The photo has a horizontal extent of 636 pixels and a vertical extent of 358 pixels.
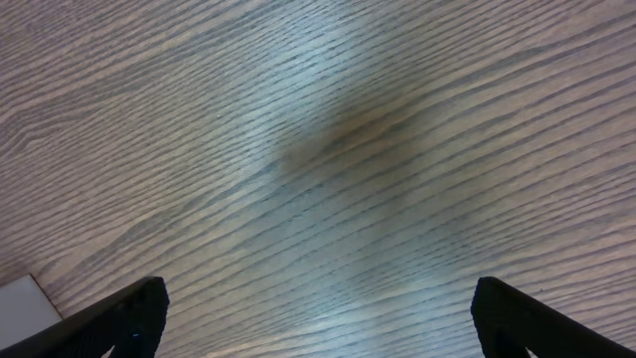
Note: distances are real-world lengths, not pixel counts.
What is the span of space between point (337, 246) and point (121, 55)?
0.188m

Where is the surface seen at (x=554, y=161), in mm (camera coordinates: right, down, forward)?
(149, -10, 199)

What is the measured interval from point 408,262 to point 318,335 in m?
0.090

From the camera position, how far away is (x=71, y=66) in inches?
8.15

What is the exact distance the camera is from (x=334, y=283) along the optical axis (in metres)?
0.233

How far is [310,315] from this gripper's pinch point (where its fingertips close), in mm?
161

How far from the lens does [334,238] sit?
22.4 centimetres

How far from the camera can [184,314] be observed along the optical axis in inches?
9.82

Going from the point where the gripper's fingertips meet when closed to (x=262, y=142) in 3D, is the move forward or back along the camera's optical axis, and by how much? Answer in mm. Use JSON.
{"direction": "forward", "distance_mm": 115}

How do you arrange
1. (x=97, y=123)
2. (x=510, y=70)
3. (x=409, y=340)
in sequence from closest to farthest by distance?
(x=510, y=70) → (x=97, y=123) → (x=409, y=340)

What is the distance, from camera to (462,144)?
201 millimetres

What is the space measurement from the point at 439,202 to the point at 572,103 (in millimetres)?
96

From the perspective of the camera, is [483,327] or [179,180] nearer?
[483,327]

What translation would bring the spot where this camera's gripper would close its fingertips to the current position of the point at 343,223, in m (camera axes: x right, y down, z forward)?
(0.019, -0.004, 0.125)

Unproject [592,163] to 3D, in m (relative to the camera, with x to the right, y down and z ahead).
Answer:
(0.172, -0.009, 0.198)

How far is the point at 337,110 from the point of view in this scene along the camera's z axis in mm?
202

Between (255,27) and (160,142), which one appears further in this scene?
(160,142)

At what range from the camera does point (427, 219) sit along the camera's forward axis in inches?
8.47

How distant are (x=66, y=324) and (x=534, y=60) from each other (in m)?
0.237

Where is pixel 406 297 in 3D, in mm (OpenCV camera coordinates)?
(66, 86, 231)

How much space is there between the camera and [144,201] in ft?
0.746

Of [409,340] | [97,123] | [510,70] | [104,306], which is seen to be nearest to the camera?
[104,306]

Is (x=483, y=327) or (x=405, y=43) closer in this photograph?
(x=483, y=327)

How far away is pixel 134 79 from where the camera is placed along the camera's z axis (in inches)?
8.11

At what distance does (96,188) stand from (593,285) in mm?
352

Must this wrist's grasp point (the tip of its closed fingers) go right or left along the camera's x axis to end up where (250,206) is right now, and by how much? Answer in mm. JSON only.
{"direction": "left", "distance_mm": 44}

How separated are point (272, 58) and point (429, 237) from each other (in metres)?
0.155
